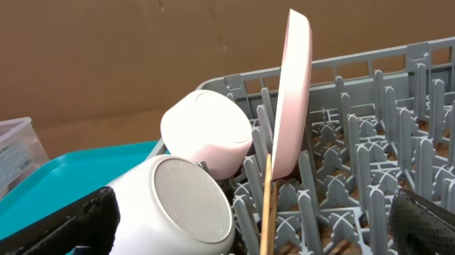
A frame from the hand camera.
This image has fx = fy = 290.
**Are you pointing at the pink plate near (288, 122) closely enough that the miss is under 4 cm?**
No.

**How deep is the pink plate near (288, 122) relative to the fingertips, in the gripper's pointing direction? No need to be exact.**
Approx. 13 cm.

